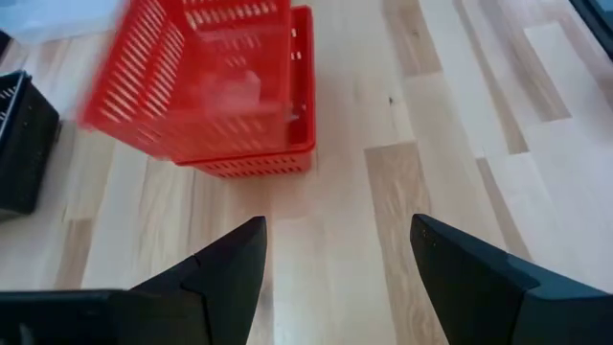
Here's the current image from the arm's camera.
Question: Horizontal alignment with the black basket at (29, 115) requires moving which way, left or right? Return JSON.
Answer: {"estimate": "left"}

Question: 500 mm forward along the gripper axis — would that still leave it short of the black basket at (29, 115)? Return JSON.
Answer: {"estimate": false}

Question: Tell me whether the red perforated basket at (288, 161) is left or right of the end effector. Return JSON.
Answer: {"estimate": "left"}

Question: How far into the scene is the red perforated basket at (288, 161), counting from the camera, in millimeters? Return JSON.
Answer: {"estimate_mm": 247}

